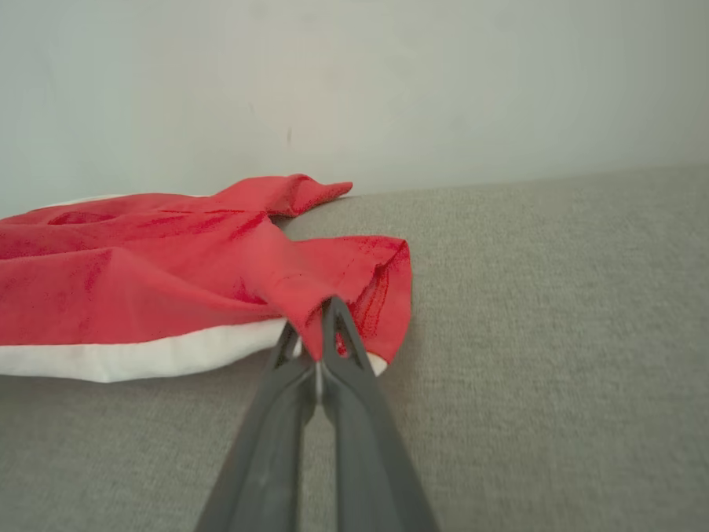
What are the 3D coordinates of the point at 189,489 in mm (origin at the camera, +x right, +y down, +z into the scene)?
(-64, 87, 140)

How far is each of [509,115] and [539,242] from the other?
20.6 centimetres

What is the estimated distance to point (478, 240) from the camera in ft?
0.745

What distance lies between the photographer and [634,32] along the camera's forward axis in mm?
320

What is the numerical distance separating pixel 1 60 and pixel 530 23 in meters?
0.562

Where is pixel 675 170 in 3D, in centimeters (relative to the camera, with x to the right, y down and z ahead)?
(20.0, -6.0, 25.2)

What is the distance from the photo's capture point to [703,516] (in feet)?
0.348

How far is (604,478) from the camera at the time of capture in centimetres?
11.9

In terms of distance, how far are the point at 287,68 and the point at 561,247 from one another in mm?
306

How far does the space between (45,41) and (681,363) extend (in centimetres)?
59.8

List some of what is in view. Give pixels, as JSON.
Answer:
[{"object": "garment", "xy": [66, 286]}]

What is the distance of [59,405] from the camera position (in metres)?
0.188

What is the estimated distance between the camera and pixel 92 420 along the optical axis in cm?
17.6

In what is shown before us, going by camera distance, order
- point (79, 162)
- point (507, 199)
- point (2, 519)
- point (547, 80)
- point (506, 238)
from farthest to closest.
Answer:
point (79, 162)
point (547, 80)
point (507, 199)
point (506, 238)
point (2, 519)

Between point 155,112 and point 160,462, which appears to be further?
point 155,112

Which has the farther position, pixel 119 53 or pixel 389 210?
pixel 119 53

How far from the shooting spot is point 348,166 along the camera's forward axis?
43.5 centimetres

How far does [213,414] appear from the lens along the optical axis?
16.4 centimetres
